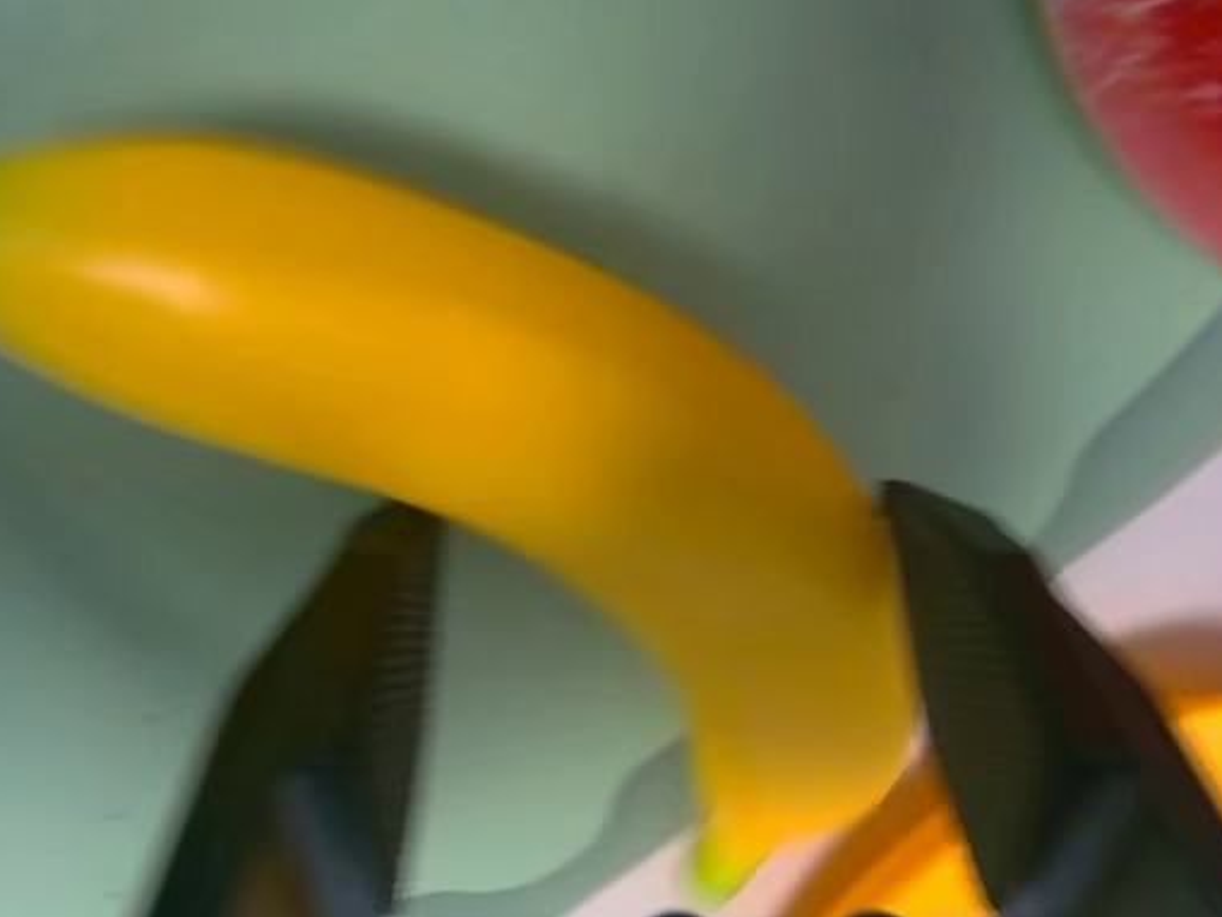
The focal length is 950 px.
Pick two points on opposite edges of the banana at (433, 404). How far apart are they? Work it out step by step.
Physical size ~ 13.0 cm
Edge pixels: (80, 142), (907, 755)
Apparent size = sqrt((907 - 80)**2 + (755 - 142)**2) = 1029 px
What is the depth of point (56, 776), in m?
0.128
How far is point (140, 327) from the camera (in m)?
0.101
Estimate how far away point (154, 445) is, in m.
0.119
